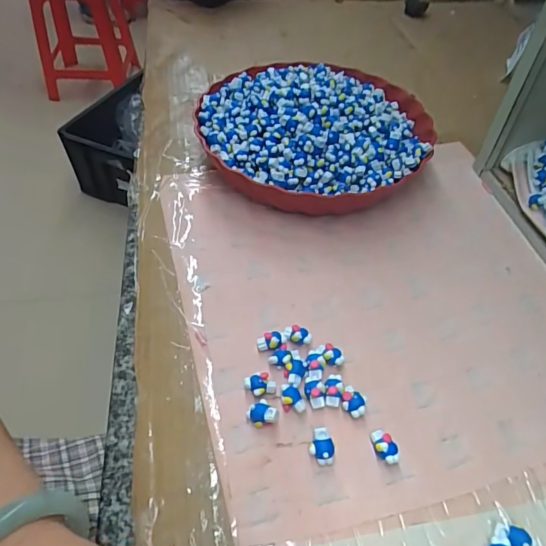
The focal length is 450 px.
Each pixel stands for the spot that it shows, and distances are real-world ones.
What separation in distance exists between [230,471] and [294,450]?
0.043 meters

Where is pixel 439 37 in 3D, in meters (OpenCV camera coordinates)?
(0.304, -0.429, 0.819)

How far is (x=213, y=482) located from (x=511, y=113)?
433mm

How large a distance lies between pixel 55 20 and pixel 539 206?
2439mm

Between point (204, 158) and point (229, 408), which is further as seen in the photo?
point (204, 158)

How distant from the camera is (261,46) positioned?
0.841 metres

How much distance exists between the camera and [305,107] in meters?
0.441

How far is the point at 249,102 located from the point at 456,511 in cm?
40.0

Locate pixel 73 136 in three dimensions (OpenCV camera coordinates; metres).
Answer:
(-0.642, -0.437, 1.442)

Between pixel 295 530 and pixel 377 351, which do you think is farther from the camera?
pixel 377 351

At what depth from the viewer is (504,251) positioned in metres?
0.431

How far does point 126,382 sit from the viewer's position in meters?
0.328

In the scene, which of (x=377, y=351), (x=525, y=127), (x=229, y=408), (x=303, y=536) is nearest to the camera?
(x=303, y=536)

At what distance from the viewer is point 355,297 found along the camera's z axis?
1.247 ft

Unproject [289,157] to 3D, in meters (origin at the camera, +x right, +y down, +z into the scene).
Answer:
(0.016, -0.109, 0.426)

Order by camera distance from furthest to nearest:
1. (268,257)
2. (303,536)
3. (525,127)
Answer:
(525,127), (268,257), (303,536)

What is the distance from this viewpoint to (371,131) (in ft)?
1.489

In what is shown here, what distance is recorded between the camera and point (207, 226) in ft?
1.409

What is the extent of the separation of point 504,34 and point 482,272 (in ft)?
2.153

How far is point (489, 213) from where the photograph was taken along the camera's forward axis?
469 mm

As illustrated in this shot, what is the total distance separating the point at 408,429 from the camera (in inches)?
12.07

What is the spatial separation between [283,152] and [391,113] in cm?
14.4

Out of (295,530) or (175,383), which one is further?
(175,383)
